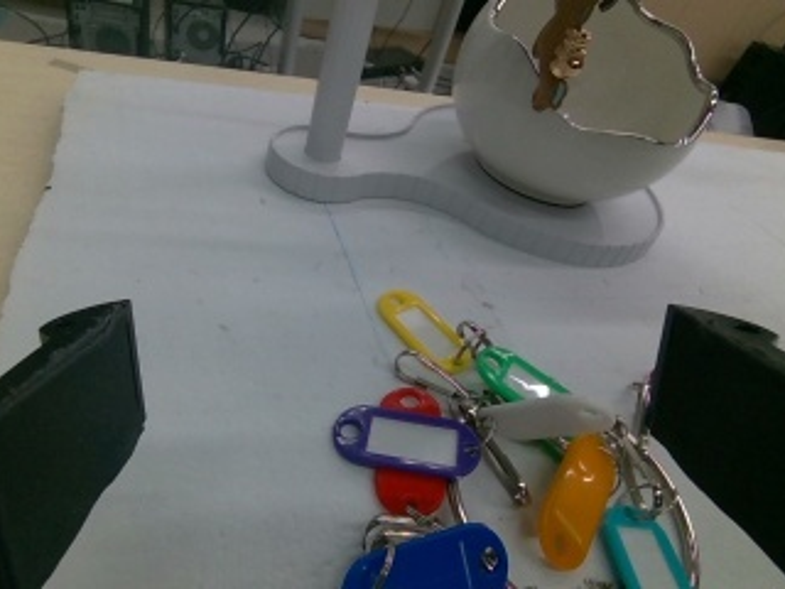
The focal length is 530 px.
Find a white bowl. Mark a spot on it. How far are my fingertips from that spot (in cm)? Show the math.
Where the fingertips would meet: pixel (389, 324), depth ≈ 11.2 cm
White bowl: pixel (577, 153), depth ≈ 25.6 cm
Forward = object depth - fingertip depth = 25.6 - 11.2 = 14.4 cm
Right of the fingertips ≈ 10.5 cm
Down from the fingertips ≈ -7.4 cm
Total distance = sqrt(forward^2 + right^2 + down^2) = sqrt(14.4^2 + 10.5^2 + (-7.4)^2) = 19.3 cm
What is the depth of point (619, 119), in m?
0.32
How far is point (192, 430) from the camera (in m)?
0.17
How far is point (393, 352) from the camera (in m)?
0.21
